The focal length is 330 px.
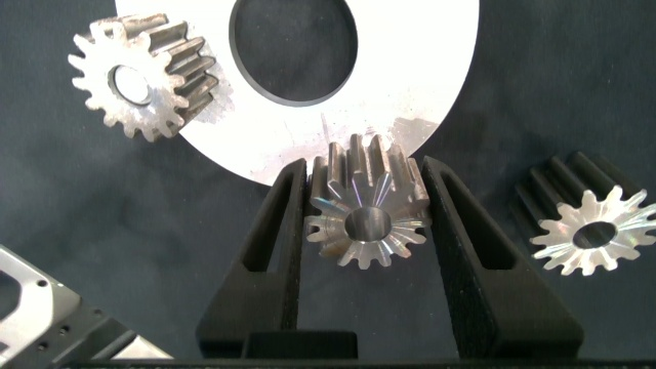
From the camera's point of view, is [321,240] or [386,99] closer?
[321,240]

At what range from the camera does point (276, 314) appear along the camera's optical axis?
0.067 m

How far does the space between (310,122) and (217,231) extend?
3.74 inches

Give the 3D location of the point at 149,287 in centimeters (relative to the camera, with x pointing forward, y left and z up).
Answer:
(23.4, 13.0, -7.3)

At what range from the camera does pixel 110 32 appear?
0.352ft

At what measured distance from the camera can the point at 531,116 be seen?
0.145 metres

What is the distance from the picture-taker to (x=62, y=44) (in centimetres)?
14.7

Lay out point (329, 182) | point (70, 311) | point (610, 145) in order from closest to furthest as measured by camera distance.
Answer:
point (329, 182) → point (610, 145) → point (70, 311)

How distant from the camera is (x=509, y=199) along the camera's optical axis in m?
0.169

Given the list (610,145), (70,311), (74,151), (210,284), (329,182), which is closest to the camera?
(329,182)

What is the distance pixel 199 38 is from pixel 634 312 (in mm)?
286

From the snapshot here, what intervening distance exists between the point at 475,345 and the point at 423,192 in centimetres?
4.5

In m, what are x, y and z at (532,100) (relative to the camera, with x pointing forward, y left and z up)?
(0.141, -0.085, 0.036)

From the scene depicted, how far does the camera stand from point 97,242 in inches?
8.41

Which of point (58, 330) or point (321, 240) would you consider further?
point (58, 330)

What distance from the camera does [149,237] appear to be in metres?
0.207

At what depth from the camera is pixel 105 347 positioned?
1.155 feet

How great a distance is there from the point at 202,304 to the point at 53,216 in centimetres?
10.9

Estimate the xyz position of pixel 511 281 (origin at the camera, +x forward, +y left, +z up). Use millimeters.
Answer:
(72, -39, -21)

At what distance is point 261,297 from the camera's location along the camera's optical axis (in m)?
0.070

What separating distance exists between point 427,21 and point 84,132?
17.3 cm

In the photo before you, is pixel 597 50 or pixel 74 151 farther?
pixel 74 151
